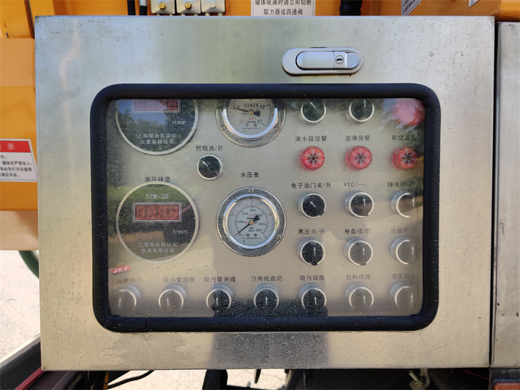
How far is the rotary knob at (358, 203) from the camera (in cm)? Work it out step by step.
Opposite edges: (345, 204), (373, 204)
Actual size ≈ 3.3 cm
Apparent size = 373 - 345 = 28 px
Focal length ≈ 410 px
Distance from the camera = focal length · actual size / apparent size = 410 · 3.3 / 28 = 48.3 cm
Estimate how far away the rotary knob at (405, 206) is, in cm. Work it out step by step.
Opposite edges: (405, 192), (405, 218)
Actual size ≈ 3.0 cm
Apparent size = 218 - 192 = 26 px
Distance from the camera = focal length · actual size / apparent size = 410 · 3.0 / 26 = 47.3 cm
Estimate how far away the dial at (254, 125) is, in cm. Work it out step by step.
Opposite edges: (216, 118), (285, 118)
Actual size ≈ 8.1 cm
Apparent size = 285 - 216 = 69 px
Distance from the camera = focal length · actual size / apparent size = 410 · 8.1 / 69 = 48.1 cm
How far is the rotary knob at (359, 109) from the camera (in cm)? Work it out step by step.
Opposite edges: (347, 111), (374, 111)
Actual size ≈ 3.2 cm
Apparent size = 374 - 347 = 27 px
Distance from the camera = focal length · actual size / apparent size = 410 · 3.2 / 27 = 48.6 cm
